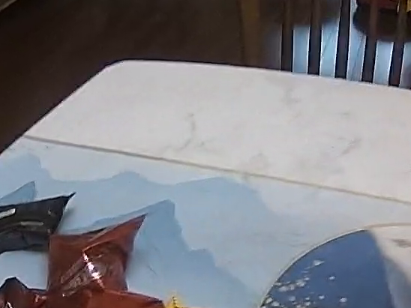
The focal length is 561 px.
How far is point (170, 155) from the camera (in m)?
0.528
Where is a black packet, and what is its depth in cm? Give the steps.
Location: (27, 226)
Edge pixels: (21, 203), (30, 250)
Apparent span = √((30 − 21)² + (250 − 203)²) = 48 px
Real span ≈ 4.0 cm
Depth = focal length × real span ÷ apparent span = 561 × 4.0 ÷ 48 = 46.8 cm
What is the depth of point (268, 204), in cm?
46.6
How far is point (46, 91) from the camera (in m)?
2.172
